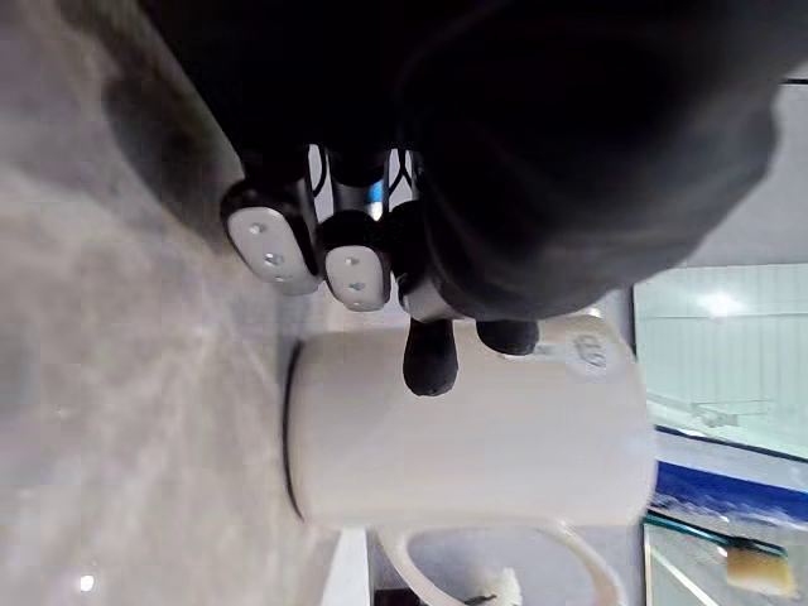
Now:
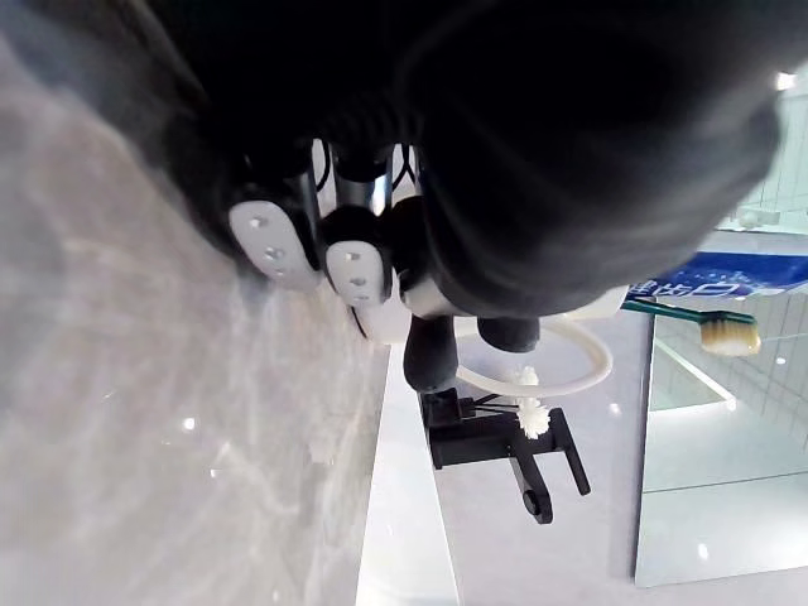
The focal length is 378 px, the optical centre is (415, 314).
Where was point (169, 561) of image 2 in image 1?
out of view
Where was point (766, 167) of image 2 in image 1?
on the gripper
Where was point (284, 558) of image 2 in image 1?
out of view
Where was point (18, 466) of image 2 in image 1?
out of view
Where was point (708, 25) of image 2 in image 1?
on the gripper
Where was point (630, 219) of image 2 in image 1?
on the gripper
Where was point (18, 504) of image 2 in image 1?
out of view
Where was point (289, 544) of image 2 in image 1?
out of view
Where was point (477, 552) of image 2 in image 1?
out of view
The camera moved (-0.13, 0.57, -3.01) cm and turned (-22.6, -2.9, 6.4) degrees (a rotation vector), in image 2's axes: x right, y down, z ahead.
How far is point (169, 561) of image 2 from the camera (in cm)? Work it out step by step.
In image 1: out of view, so can't triangulate
Depth by eye ≈ 7.1 cm
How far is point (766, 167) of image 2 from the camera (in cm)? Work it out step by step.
In image 1: it moves with the camera, so can't triangulate
Depth by eye ≈ 5.1 cm
